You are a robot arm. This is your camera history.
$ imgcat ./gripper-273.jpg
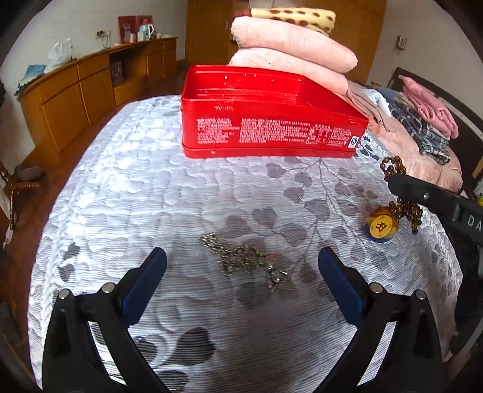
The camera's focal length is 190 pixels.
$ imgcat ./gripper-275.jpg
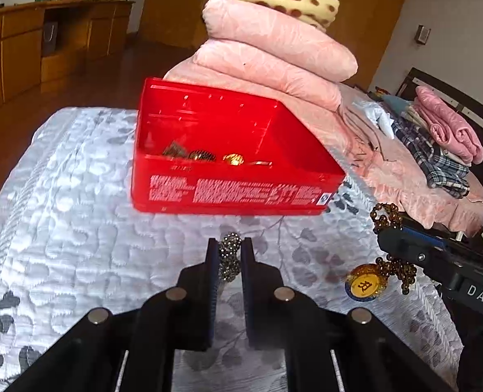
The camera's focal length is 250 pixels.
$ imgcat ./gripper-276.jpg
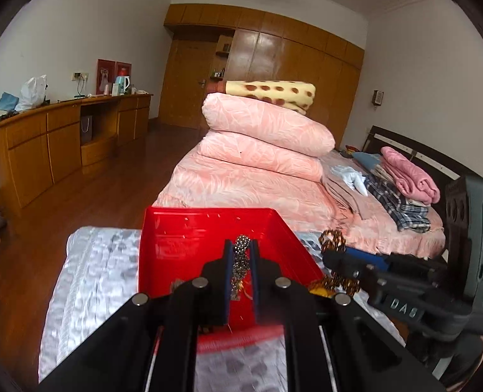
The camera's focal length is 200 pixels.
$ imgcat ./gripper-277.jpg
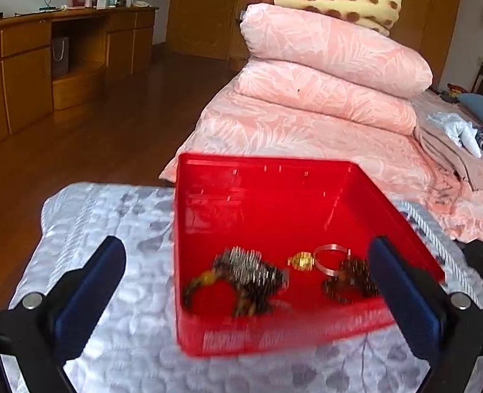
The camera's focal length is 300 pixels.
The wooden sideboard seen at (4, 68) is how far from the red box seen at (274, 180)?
Straight line: 145.8 centimetres.
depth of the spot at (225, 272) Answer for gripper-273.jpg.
12.3 centimetres, roughly.
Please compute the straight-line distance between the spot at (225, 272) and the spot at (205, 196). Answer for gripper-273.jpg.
The distance is about 7.3 centimetres.
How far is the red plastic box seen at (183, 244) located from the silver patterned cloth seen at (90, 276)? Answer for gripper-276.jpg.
About 18.0 centimetres, straight-line.
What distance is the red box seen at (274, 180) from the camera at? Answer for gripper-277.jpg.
Somewhere near 40.0 centimetres.
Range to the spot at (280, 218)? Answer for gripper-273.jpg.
Maybe 16.0 centimetres.
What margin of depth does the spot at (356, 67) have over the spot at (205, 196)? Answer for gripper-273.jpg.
Something like 207.1 centimetres.
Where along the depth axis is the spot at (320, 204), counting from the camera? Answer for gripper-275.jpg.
Looks like 31.6 centimetres.
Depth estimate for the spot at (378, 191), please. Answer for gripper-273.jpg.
20.5 centimetres.
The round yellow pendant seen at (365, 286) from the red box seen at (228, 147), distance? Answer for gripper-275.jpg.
About 29.7 centimetres.
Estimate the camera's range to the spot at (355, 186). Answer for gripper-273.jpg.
Depth: 20.5 centimetres.
